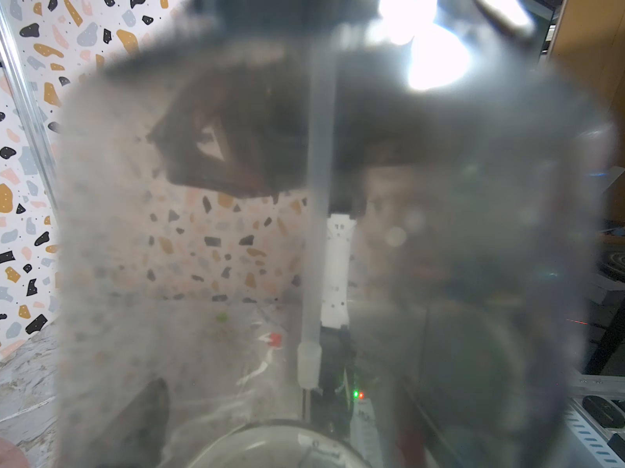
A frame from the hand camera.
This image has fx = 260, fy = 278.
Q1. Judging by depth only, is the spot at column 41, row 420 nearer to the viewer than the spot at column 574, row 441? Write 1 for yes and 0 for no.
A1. 1

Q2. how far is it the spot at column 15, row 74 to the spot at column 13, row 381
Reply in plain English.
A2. Approximately 68.4 cm.

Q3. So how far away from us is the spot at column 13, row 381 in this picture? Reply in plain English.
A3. That's 48.0 cm.

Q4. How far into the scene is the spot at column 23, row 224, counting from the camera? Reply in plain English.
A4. 60.7 cm or so.

